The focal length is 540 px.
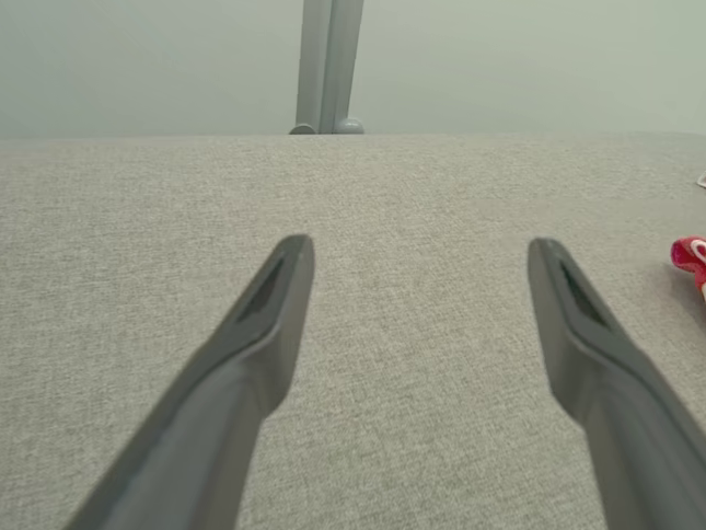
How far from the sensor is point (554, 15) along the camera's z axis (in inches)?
27.57

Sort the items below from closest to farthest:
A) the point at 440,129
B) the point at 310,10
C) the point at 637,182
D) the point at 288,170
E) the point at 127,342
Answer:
1. the point at 127,342
2. the point at 288,170
3. the point at 637,182
4. the point at 310,10
5. the point at 440,129

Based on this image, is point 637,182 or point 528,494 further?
point 637,182

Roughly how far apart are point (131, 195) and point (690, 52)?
90.1cm

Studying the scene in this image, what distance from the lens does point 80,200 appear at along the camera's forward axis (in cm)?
27.8

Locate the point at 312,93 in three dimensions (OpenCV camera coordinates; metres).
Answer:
(-0.051, -0.220, 0.672)

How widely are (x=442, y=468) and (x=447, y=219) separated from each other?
0.15 metres

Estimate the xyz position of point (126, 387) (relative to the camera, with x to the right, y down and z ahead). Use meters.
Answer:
(-0.078, 0.042, 0.193)

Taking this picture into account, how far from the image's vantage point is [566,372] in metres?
0.08

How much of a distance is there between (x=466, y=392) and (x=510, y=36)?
640mm

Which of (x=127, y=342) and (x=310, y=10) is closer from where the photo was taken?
(x=127, y=342)

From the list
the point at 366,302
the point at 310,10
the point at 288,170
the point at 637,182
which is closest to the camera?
the point at 366,302

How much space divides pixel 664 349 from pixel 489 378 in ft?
0.31

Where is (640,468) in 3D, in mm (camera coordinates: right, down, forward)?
(35, 25, 63)

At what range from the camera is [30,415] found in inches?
7.13

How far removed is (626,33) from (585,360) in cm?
85.6

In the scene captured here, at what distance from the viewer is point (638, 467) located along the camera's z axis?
6.4 cm

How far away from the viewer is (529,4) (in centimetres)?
68.0

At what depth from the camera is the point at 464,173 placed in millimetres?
360

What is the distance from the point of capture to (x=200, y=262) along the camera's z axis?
0.813 ft

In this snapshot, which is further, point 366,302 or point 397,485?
point 366,302

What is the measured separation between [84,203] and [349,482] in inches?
7.69

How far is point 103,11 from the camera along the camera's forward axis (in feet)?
1.79
